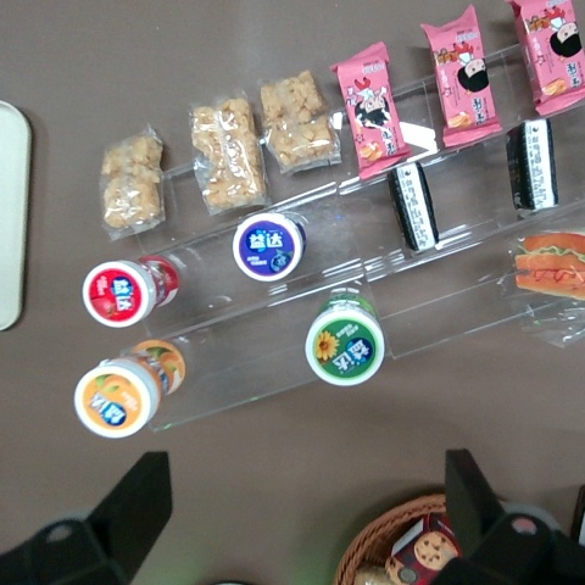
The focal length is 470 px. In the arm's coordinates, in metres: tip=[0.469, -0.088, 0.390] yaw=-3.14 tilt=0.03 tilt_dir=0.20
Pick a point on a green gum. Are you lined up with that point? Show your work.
Green gum: pixel (345, 343)
Where the gripper would land: (337, 336)
Offset right in the image: about 0.005 m
Offset up in the image: about -0.004 m
Image right, in the arm's axes = (cos(yaw), sin(yaw)) = (cos(-3.14), sin(-3.14)) = (-1.000, -0.002)
Image up, in the arm's axes = (-sin(yaw), cos(yaw)) = (0.002, -1.000)
Move = offset right * image right + offset up * image up = 0.005 * (-1.000, -0.002) + (-0.004) * (0.002, -1.000) = (-0.005, 0.004) m
New position = tip + move = (0.469, -0.088) + (-0.005, 0.004) = (0.464, -0.084) m
Length of the move = sqrt((-0.005)^2 + 0.004^2) = 0.006 m
Lined up (within 0.02 m)? 0.006 < 0.02, so yes
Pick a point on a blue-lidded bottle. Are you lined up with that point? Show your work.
Blue-lidded bottle: pixel (269, 246)
Where the gripper would land: (337, 336)
Offset right in the image: about -0.057 m
Offset up in the image: about 0.061 m
Image right, in the arm's axes = (cos(yaw), sin(yaw)) = (cos(-3.14), sin(-3.14)) = (-1.000, -0.002)
Image up, in the arm's axes = (-sin(yaw), cos(yaw)) = (0.002, -1.000)
Move = offset right * image right + offset up * image up = -0.057 * (-1.000, -0.002) + 0.061 * (0.002, -1.000) = (0.057, -0.061) m
New position = tip + move = (0.469, -0.088) + (0.057, -0.061) = (0.526, -0.149) m
Length of the move = sqrt(0.057^2 + (-0.061)^2) = 0.083 m
Lined up (within 0.02 m)? 0.083 >= 0.02, so no
